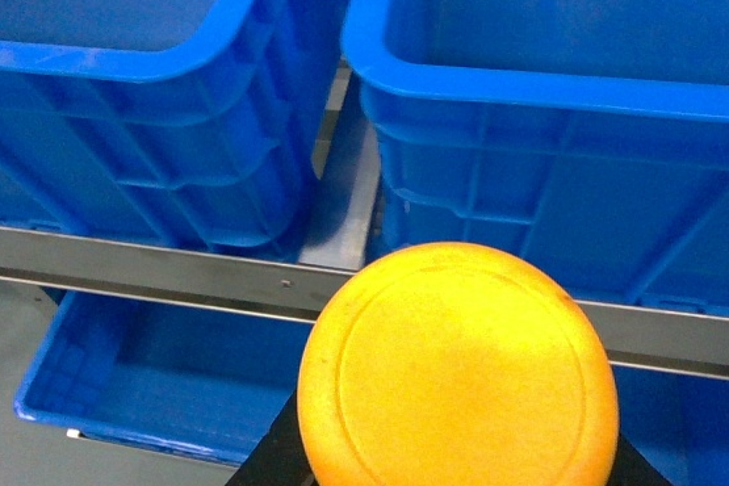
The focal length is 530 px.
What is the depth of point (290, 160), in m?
0.278
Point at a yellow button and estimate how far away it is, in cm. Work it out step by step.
Pixel: (457, 386)
Endpoints: (298, 384), (615, 384)
Size in the image = 615 - 298 = 317 px
Actual size ~ 4.0 cm
Depth = focal length * actual size / size in the image = 530 * 4.0 / 317 = 6.7 cm
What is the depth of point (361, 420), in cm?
6.3
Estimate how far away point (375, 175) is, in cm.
33.0
